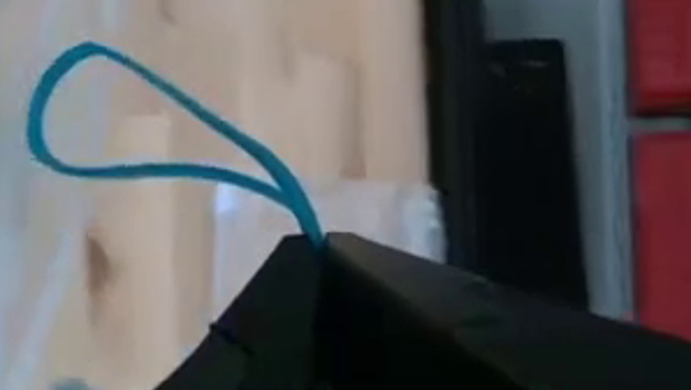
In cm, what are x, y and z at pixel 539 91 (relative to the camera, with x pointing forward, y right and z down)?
(81.4, 19.8, -10.9)

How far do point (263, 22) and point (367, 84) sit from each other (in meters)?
0.081

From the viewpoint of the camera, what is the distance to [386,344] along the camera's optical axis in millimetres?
85

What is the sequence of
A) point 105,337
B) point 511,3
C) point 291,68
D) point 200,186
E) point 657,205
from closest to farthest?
point 105,337 → point 200,186 → point 291,68 → point 657,205 → point 511,3

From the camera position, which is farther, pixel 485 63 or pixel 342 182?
pixel 485 63

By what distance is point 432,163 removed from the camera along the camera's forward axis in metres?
0.482

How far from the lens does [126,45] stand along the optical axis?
344 mm

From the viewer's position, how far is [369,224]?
17.71 inches

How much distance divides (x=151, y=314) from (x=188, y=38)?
13.7 centimetres

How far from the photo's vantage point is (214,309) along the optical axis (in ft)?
1.244

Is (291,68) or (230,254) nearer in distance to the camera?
(230,254)

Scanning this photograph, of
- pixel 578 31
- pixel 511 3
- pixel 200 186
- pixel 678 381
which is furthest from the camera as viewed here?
pixel 578 31

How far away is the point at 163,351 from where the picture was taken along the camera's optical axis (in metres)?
0.360

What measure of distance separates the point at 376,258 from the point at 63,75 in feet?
0.882

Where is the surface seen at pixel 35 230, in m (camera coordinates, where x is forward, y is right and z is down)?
(0.316, -0.136, 0.016)

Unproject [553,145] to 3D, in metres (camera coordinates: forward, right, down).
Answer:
(0.828, 0.214, -0.054)

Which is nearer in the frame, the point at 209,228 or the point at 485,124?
the point at 209,228

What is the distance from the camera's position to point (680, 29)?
4.061 ft

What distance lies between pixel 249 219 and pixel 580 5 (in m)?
1.684

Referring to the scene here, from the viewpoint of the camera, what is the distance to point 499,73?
0.772 meters

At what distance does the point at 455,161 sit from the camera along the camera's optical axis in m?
0.478

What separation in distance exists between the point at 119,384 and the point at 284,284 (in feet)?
0.928

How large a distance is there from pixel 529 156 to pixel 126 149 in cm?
54.0
